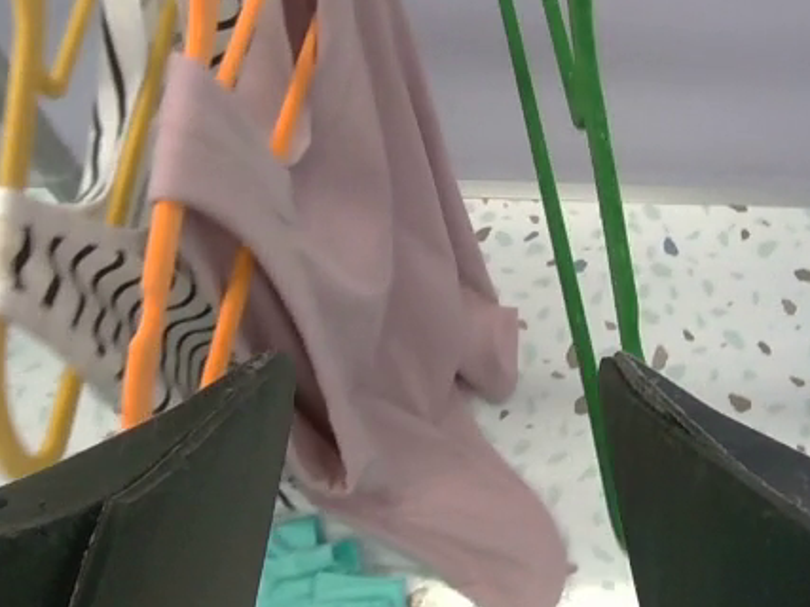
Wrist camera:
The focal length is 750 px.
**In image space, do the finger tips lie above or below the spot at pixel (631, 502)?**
In the camera image, the finger tips are above the spot at pixel (631, 502).

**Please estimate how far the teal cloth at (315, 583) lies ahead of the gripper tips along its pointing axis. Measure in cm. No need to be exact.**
Something like 9 cm.

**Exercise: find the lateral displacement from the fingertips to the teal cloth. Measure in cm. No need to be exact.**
Close to 9 cm left.

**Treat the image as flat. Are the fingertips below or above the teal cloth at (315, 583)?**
The fingertips appear above the teal cloth at (315, 583) in the image.

